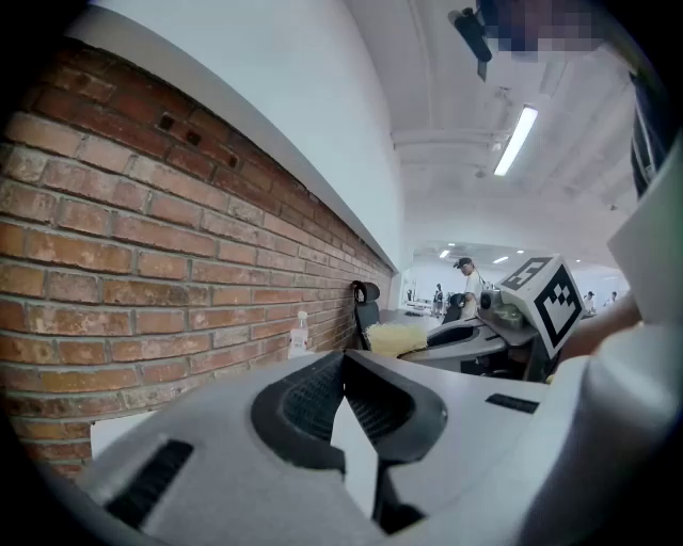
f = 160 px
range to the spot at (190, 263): 282 mm
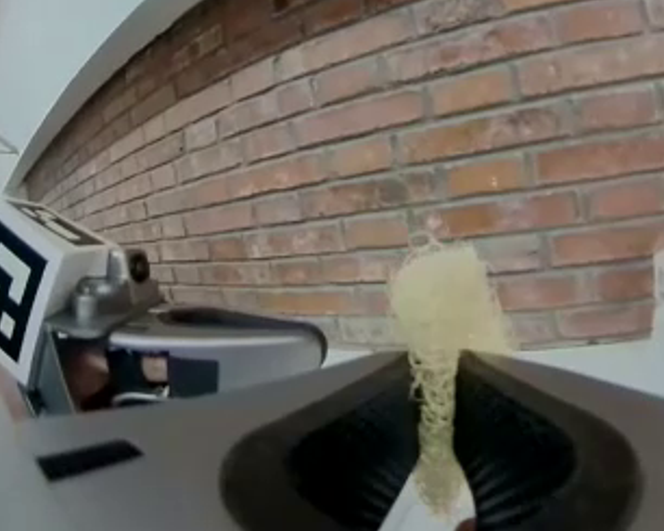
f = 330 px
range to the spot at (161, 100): 704 mm
